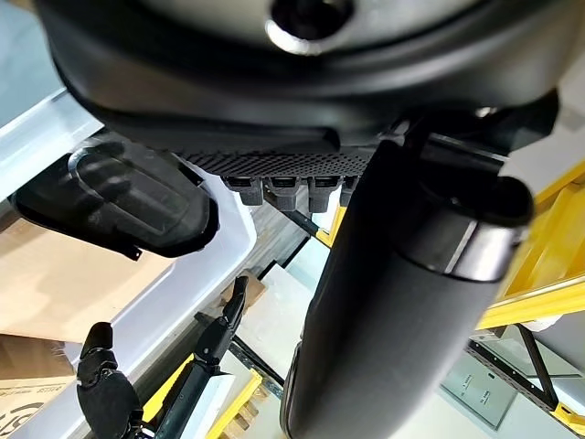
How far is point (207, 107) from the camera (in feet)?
0.17

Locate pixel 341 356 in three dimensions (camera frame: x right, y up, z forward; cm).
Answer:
(0.9, -3.0, 6.8)

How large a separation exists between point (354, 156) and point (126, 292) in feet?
1.62

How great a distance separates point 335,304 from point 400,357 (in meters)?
0.02

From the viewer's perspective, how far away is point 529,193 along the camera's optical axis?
5.4 cm

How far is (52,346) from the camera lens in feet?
1.33

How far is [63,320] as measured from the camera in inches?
14.59

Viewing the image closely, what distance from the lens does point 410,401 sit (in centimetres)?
7.0

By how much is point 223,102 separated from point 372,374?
0.221ft

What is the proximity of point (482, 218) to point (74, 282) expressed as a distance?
0.45 meters

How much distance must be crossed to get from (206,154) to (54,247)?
0.35m

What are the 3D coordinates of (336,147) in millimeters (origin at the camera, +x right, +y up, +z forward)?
(7, 19, 61)

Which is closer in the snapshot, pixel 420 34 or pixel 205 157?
pixel 420 34

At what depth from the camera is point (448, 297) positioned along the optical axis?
0.179 feet

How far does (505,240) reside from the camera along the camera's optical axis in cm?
4.9

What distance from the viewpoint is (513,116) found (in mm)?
50

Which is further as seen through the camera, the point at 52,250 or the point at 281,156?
the point at 52,250

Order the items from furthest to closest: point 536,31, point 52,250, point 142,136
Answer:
point 52,250, point 142,136, point 536,31

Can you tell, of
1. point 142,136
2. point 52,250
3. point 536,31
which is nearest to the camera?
point 536,31

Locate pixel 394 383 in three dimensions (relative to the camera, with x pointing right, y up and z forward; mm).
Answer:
(21, -36, 67)

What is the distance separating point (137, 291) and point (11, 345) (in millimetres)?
159

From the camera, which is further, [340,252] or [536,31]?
[340,252]

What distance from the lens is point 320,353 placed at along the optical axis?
0.07 meters
